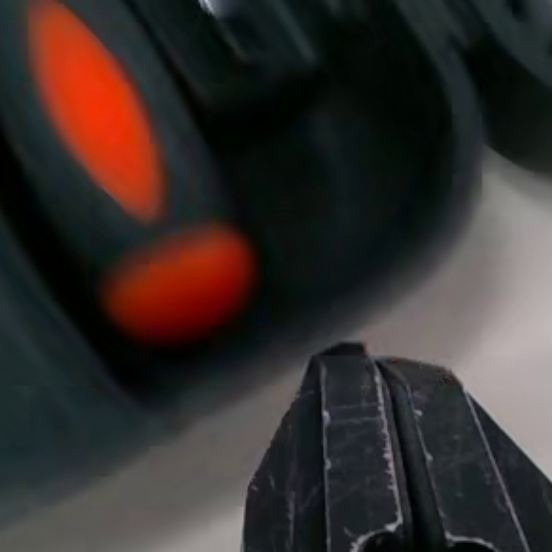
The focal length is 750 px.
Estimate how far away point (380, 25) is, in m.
0.124
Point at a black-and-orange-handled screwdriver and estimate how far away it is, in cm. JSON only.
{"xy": [106, 138], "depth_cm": 11.2}
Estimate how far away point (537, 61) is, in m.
0.122
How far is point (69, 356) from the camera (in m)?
0.100
